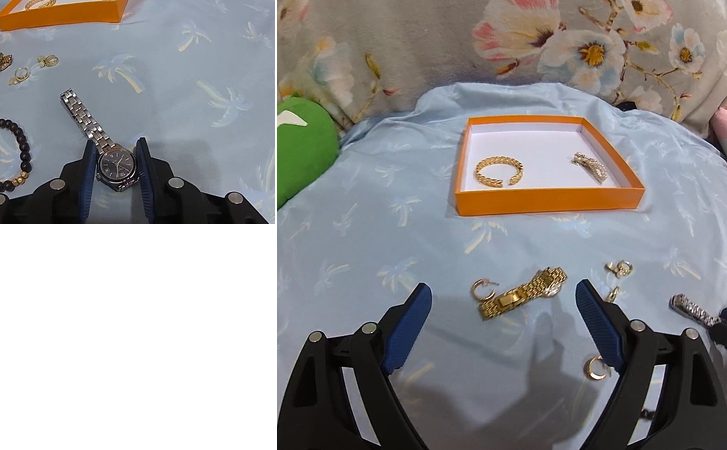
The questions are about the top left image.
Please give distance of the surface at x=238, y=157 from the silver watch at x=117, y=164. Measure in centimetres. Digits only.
8.2

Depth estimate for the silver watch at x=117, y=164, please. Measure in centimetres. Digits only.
11.6

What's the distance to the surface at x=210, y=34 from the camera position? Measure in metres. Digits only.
0.203

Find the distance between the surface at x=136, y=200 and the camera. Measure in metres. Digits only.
0.111

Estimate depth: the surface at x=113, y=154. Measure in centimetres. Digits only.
11.9

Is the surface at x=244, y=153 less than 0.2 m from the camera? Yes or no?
Yes.

